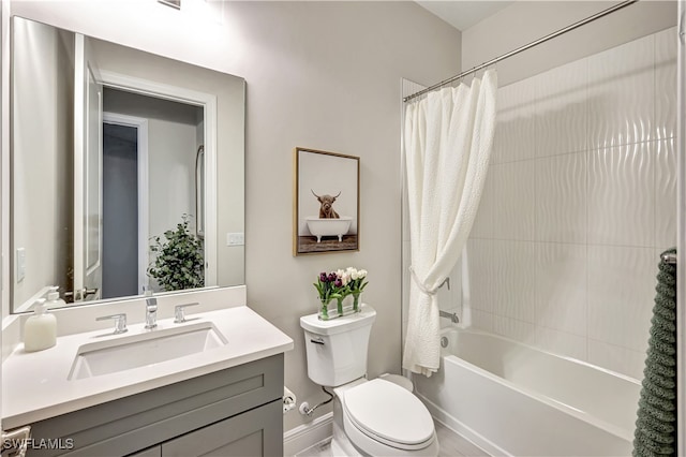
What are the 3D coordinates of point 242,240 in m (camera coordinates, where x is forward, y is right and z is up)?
(1.55, -0.49, -0.06)

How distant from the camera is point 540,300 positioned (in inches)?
84.2

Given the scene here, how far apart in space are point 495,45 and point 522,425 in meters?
2.49

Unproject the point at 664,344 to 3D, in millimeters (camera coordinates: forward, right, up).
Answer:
(821, 829, -300)

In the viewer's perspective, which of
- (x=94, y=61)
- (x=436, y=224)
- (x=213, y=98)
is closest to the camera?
(x=94, y=61)

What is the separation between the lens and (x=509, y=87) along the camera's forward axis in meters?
2.32

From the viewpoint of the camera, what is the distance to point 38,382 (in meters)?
0.83

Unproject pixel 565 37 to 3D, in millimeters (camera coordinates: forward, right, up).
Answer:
(2027, 1418, 1220)

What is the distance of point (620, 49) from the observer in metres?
1.79

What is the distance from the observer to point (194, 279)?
1.44m

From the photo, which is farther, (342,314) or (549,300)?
(549,300)

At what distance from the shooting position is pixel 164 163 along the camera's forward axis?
1.39m

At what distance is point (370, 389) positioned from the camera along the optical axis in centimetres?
161

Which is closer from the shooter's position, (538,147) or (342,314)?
(342,314)

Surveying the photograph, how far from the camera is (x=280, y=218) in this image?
1.70 meters

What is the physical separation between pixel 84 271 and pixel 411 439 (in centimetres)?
143

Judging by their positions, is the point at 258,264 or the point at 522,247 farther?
the point at 522,247

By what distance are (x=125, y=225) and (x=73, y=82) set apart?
0.56 meters

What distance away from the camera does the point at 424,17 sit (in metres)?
2.34

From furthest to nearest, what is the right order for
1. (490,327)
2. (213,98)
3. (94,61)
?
(490,327) → (213,98) → (94,61)

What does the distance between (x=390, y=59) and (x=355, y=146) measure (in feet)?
2.25

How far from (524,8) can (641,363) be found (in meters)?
2.32

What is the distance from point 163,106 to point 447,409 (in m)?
2.28
